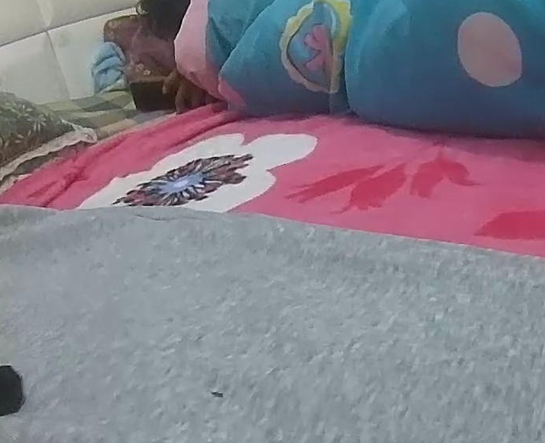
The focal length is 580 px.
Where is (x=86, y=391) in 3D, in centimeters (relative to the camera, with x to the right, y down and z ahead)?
(-7.4, 6.3, 21.7)

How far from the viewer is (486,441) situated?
15.5 cm

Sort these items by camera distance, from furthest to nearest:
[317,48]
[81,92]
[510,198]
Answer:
[81,92]
[317,48]
[510,198]

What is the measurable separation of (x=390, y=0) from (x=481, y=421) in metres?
0.447

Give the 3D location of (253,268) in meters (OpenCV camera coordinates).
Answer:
(-0.010, 0.023, 0.296)

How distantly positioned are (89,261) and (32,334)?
8.4cm

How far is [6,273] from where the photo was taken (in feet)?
1.206

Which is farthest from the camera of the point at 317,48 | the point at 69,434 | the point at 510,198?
the point at 317,48

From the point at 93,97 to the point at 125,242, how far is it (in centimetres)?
84.6

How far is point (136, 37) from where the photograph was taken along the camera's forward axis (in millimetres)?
1126

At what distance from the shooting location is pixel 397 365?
197 mm

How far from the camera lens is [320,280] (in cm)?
26.7

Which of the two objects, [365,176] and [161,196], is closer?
[365,176]

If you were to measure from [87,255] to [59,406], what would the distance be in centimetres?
16.2

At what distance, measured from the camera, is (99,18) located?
1.192 metres

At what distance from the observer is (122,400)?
20.8cm

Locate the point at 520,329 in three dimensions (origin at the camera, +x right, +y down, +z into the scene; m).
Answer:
(0.089, 0.037, 0.198)

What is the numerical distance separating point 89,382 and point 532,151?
13.94 inches

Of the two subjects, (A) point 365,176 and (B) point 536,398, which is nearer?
(B) point 536,398

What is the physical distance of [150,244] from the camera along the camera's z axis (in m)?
0.354

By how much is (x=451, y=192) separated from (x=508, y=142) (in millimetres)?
109

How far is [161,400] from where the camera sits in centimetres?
20.3

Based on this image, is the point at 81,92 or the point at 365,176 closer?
the point at 365,176
